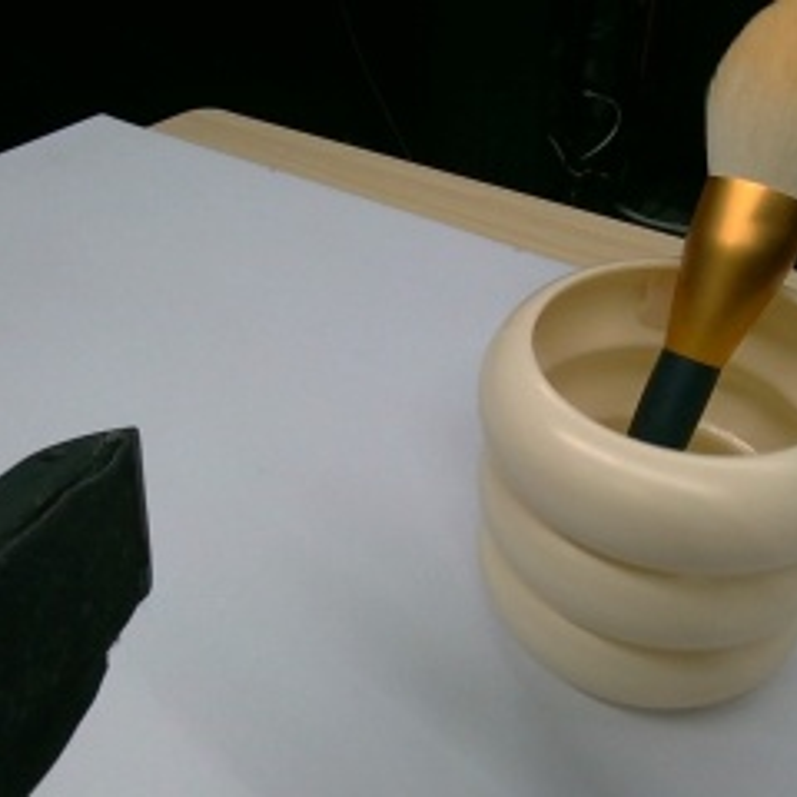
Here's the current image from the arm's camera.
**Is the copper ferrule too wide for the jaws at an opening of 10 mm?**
Yes.

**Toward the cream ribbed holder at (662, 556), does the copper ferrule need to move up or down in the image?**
Down.

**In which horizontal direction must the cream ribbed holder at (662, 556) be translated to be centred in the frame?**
Left.

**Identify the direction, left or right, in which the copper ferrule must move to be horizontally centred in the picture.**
Left.

